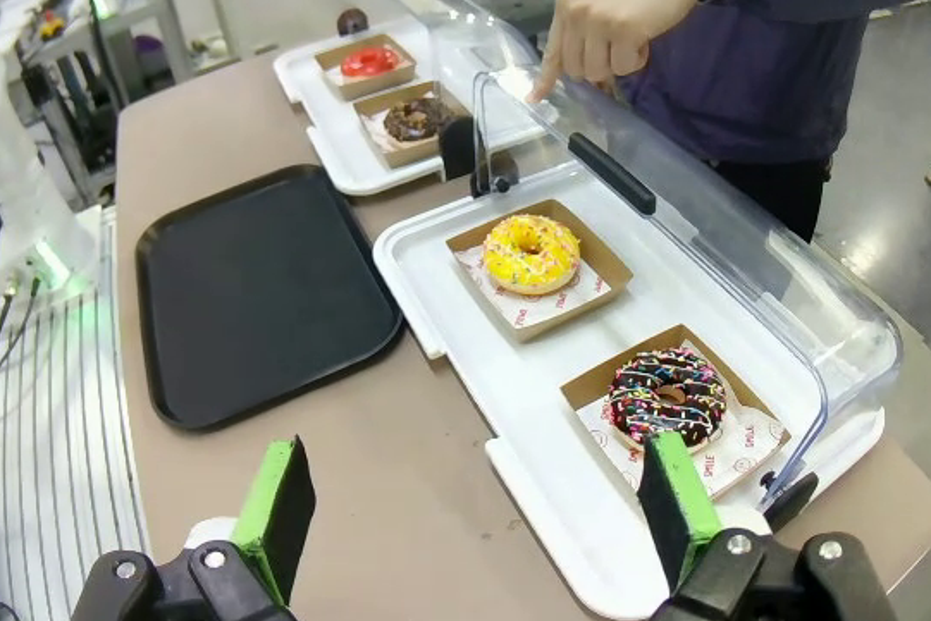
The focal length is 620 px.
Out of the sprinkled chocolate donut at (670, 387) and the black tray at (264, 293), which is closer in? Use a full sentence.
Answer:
Between the sprinkled chocolate donut at (670, 387) and the black tray at (264, 293), the one closer to the camera is the sprinkled chocolate donut.
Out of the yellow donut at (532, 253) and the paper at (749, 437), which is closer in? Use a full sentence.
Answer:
Between the yellow donut at (532, 253) and the paper at (749, 437), the one closer to the camera is the paper.
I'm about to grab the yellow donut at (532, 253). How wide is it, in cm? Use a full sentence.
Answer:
The yellow donut at (532, 253) is approximately 9.0 cm in width.
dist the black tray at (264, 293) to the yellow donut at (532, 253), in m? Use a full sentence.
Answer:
The 3D distance between the black tray at (264, 293) and the yellow donut at (532, 253) comes to 0.282 m.
